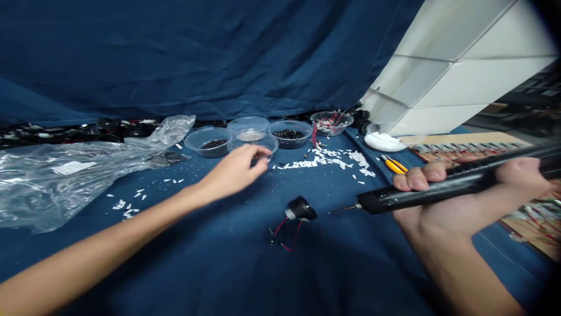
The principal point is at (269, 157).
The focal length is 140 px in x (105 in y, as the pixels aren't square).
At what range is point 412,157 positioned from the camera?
0.399 meters

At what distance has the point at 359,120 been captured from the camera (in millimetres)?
528

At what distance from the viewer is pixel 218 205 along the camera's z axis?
308 mm

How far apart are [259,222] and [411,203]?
24.0 centimetres

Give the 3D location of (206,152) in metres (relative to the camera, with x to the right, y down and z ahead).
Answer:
(-0.194, -0.021, 0.423)

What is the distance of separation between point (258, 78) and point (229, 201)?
47.3 cm

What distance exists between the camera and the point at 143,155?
0.381m

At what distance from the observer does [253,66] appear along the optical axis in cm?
40.0

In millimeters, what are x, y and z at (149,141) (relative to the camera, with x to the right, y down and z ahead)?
(-376, -67, 431)

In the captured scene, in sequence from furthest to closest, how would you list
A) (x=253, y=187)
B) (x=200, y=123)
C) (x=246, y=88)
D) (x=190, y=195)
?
(x=200, y=123) → (x=246, y=88) → (x=253, y=187) → (x=190, y=195)

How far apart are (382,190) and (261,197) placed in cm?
22.6

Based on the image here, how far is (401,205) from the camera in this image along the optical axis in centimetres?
15.8

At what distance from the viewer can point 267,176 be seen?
1.186 feet

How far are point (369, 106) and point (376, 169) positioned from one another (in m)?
0.359

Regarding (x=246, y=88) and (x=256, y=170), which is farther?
(x=246, y=88)

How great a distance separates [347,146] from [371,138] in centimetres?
7.0

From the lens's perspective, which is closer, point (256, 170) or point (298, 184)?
point (256, 170)

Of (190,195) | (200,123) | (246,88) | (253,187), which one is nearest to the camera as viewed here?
(190,195)

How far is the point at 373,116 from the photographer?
0.518 metres

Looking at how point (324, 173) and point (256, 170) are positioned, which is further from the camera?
point (324, 173)

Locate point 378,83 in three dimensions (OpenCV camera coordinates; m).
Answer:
(0.371, -0.333, 0.467)

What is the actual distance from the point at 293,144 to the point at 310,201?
0.714 feet

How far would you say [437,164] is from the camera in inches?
6.37
